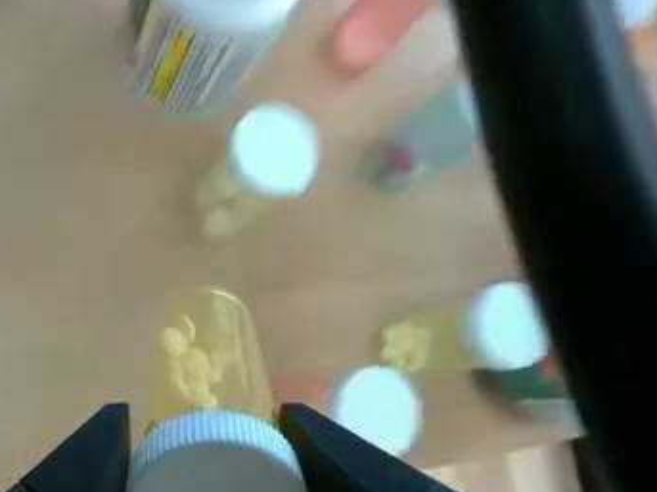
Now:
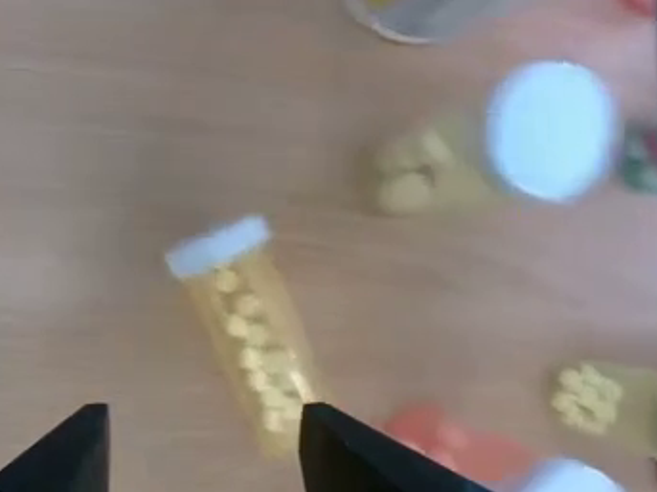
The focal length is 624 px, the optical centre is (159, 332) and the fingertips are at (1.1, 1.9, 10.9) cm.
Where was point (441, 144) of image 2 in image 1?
[229, 181]
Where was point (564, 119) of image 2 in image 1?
[286, 141]
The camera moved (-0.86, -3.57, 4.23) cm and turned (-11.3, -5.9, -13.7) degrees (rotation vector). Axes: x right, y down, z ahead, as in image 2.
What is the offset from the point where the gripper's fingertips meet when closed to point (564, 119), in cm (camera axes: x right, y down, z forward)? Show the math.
In image 1: (286, 141)
Lens distortion: small
Corrected for the turn = (286, 141) rotated by (11.3, 5.9, 13.7) degrees = (430, 37)
Shift in x = 430 − 564 = -134 px
Pixels from centre = 430 − 159 = 271 px
Depth = (focal length × move right − pixels from centre × move ahead) ÷ shift = (624 × (-0.86) − 271 × 4.23) ÷ (-134) = (-536.64 − 1146.33) ÷ (-134) = -1682.97 ÷ (-134) = 12.6 cm
Right of the camera ≈ 8.3 cm
Down from the camera ≈ -4.4 cm
Offset = (right, down, depth) − fingertips = (8.3, -4.4, 12.6) − (1.1, 1.9, 10.9) = (7.2, -6.3, 1.7) cm
If I closed now, would that point be between the fingertips? no
